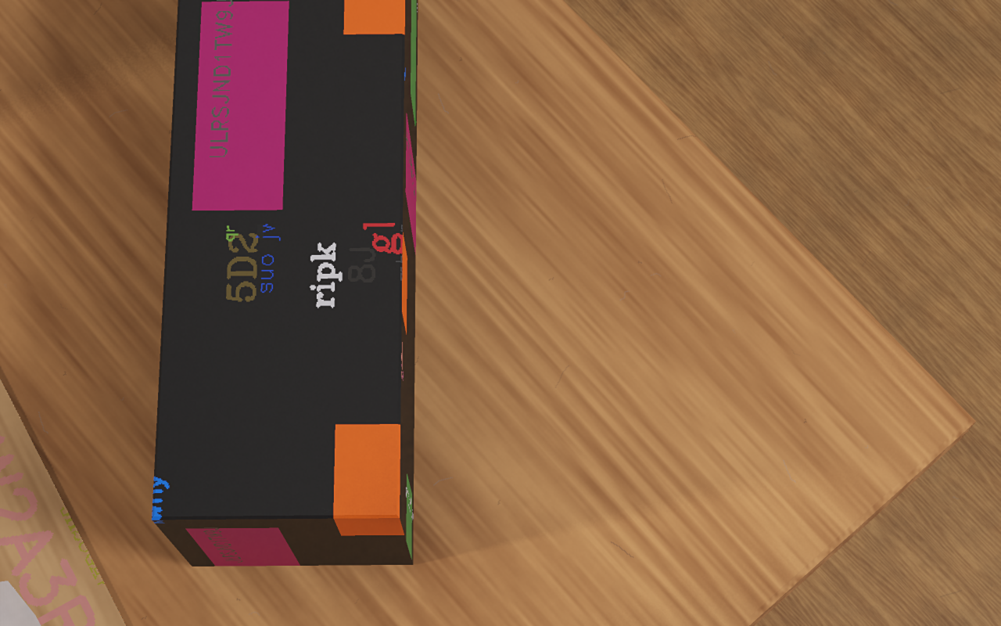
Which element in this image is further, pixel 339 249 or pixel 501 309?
pixel 501 309

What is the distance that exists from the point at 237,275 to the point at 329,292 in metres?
0.03

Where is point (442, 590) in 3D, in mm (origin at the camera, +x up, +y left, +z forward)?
(-87, 18, 615)

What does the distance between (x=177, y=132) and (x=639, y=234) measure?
0.16 m

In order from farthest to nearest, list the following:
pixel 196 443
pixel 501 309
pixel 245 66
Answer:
pixel 501 309 > pixel 245 66 > pixel 196 443

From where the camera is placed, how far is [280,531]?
0.57 m

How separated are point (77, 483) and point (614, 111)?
216mm

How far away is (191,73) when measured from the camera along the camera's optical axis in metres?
0.59

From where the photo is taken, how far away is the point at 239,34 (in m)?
0.60

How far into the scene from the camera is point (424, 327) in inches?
25.26

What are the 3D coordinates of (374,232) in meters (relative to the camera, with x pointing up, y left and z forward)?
(0.024, 0.037, 0.576)

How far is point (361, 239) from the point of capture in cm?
57.5

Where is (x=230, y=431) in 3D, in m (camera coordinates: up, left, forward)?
(-0.034, 0.077, 0.557)

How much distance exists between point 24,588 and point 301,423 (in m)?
0.12

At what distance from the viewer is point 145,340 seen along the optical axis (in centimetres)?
64.1

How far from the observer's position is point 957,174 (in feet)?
5.30

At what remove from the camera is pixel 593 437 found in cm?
62.9

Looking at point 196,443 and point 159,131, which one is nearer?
point 196,443

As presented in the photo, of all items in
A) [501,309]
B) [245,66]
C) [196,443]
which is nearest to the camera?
[196,443]

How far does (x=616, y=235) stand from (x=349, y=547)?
142mm

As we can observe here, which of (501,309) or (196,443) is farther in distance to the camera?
(501,309)

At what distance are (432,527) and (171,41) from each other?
7.60 inches

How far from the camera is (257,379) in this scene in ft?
1.84
